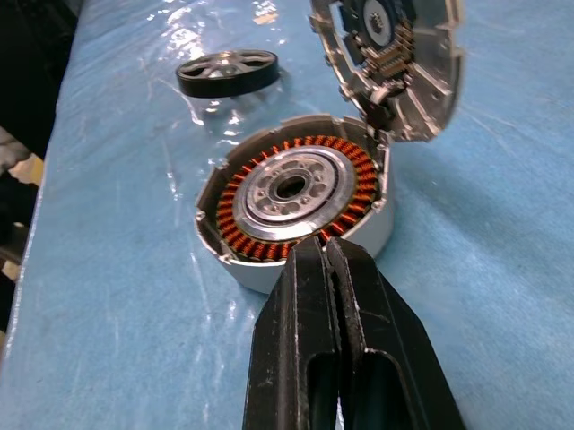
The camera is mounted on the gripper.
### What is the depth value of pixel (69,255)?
23.3 cm

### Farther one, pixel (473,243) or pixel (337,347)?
pixel (473,243)

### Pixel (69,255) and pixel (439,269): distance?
22.3 cm

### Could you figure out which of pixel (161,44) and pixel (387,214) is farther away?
pixel (161,44)

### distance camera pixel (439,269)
14.2 cm

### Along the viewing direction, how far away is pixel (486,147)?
17.4 cm

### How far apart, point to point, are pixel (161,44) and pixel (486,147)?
43.3 cm

